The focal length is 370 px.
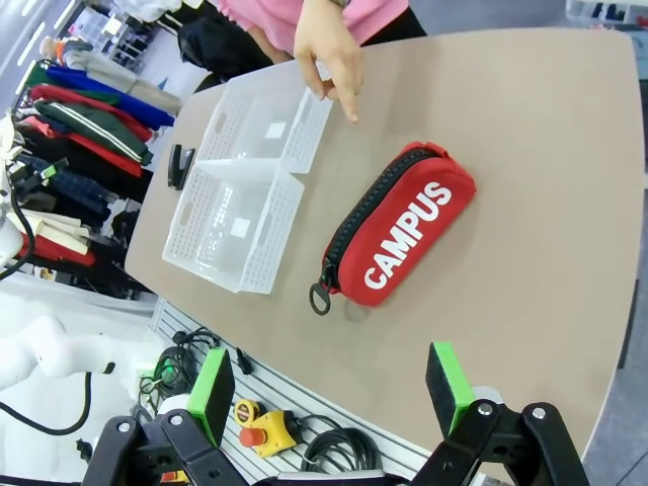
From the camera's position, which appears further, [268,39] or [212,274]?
[268,39]

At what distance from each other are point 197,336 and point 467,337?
744 millimetres

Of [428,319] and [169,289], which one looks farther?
[169,289]

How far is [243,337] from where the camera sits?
0.611m

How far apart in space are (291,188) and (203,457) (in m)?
0.533

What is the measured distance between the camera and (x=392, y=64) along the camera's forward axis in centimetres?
56.8

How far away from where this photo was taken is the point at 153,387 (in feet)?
2.938

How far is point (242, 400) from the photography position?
709 millimetres

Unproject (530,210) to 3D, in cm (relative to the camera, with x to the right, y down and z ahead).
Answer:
(23.5, -4.4, 37.6)

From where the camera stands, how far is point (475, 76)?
462 mm

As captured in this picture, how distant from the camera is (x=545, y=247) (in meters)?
0.355

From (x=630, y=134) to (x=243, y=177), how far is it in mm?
651

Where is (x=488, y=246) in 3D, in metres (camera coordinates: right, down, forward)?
(0.190, -0.003, 0.399)

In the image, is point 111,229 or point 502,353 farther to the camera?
point 111,229

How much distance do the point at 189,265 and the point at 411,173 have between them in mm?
474

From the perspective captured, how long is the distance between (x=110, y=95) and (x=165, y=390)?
1.602 metres

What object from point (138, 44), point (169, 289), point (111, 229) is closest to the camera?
point (169, 289)

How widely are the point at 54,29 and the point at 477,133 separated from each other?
8155mm

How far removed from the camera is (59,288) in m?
1.896

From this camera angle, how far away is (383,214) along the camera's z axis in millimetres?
406

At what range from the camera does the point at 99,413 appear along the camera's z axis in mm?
1776

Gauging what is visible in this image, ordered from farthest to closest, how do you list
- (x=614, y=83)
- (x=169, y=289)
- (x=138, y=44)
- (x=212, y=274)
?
(x=138, y=44), (x=169, y=289), (x=212, y=274), (x=614, y=83)

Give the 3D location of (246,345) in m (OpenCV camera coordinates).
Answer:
(-0.132, 0.164, 0.600)
